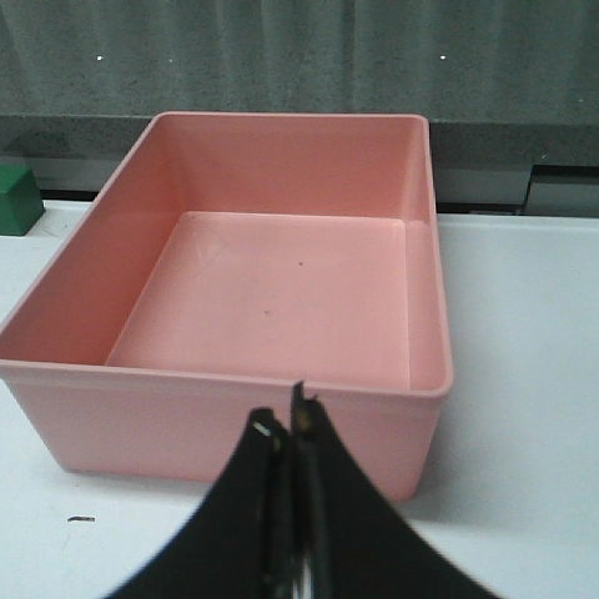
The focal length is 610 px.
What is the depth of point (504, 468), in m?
0.368
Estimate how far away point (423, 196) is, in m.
0.454
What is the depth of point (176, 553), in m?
0.070
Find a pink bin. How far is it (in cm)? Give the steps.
Pixel: (220, 426)
Edges: (21, 302), (446, 308)
Apparent size = √((446 - 21)² + (308 - 302)²) = 425 px
Actual size ≈ 23.7 cm
Depth = focal length · actual size / apparent size = 610 · 23.7 / 425 = 34.0 cm
